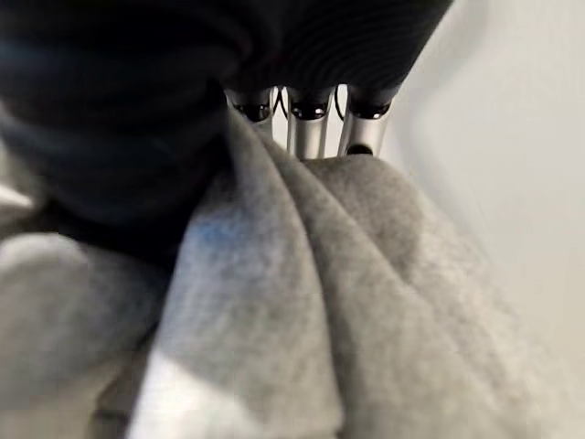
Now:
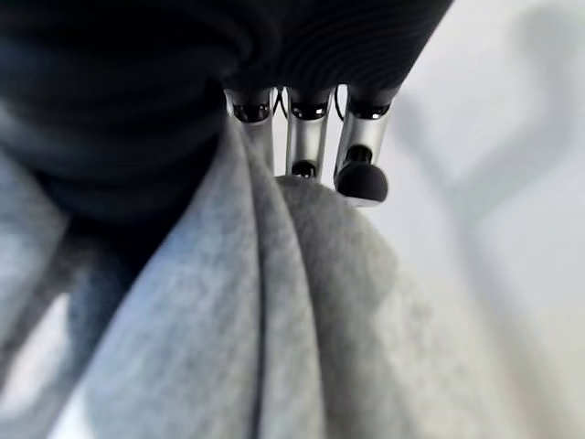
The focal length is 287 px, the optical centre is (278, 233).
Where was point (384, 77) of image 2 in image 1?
on the gripper
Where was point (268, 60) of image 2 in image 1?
on the gripper
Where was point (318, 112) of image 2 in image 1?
on the gripper
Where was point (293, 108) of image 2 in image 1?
on the gripper
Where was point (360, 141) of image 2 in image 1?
on the gripper
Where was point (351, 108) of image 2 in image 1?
on the gripper
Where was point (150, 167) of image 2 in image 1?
on the gripper
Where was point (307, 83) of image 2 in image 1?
on the gripper
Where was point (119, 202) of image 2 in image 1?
on the gripper
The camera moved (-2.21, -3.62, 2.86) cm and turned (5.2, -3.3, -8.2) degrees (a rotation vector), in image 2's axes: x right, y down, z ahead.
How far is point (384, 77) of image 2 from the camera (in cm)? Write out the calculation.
Match in image 1: it moves with the camera, so can't triangulate
Depth ~ 8.0 cm
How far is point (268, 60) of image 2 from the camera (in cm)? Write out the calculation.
Match in image 1: it moves with the camera, so can't triangulate
Depth ~ 6.7 cm
